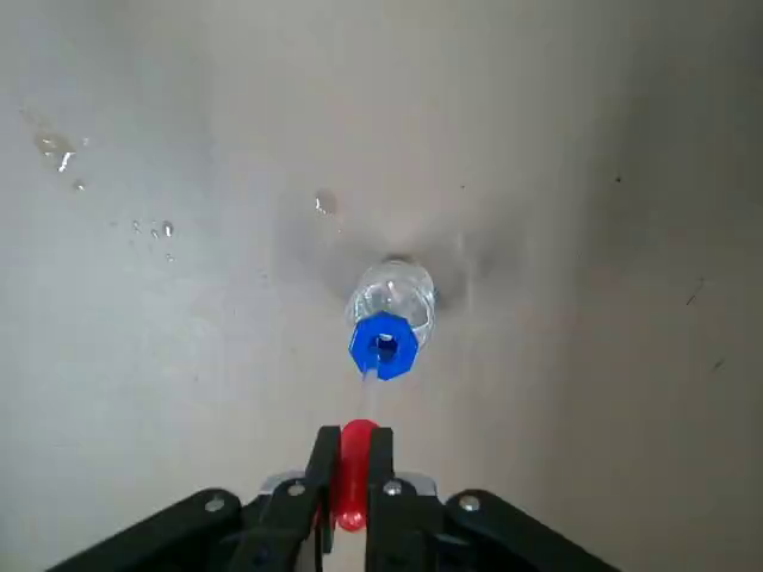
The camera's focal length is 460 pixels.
**Find the gripper-frame vertical offset from the pointing axis to the dropper bottle. [inches] Number only. Count down as positive.**
-1.2

**How far laterally do the gripper fingers have to travel to be aligned with the dropper bottle, in inches? Number only. Use signs: + is left.**
-0.5

**How far is the fingertip position from the red dropper, in inches? Number only.**
0.5

